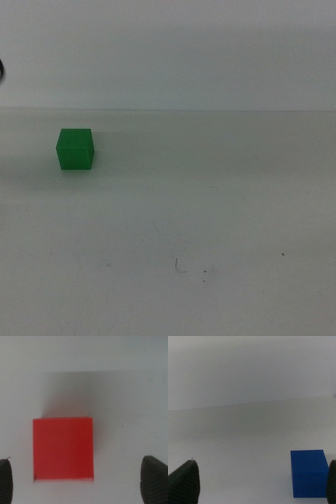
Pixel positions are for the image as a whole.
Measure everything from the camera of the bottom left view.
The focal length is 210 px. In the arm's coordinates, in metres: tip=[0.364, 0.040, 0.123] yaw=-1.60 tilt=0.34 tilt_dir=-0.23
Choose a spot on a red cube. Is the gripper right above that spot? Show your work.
Red cube: pixel (63, 448)
Where the gripper would land: (69, 454)
Offset right in the image ≈ -0.004 m
Offset up in the image ≈ 0.006 m
Image right, in the arm's axes = (cos(yaw), sin(yaw)) = (cos(-1.60), sin(-1.60)) = (-0.029, -1.000)
Image up, in the arm's axes = (-sin(yaw), cos(yaw)) = (1.000, -0.029)
Move = offset right × image right + offset up × image up = -0.004 × (-0.029, -1.000) + 0.006 × (1.000, -0.029) = (0.006, 0.004) m
Target = tip + move = (0.364, 0.040) + (0.006, 0.004) = (0.370, 0.044) m
Distance to move = √(0.006² + 0.004²) = 0.007 m
Lined up (within 0.02 m)? 0.007 < 0.02, so yes
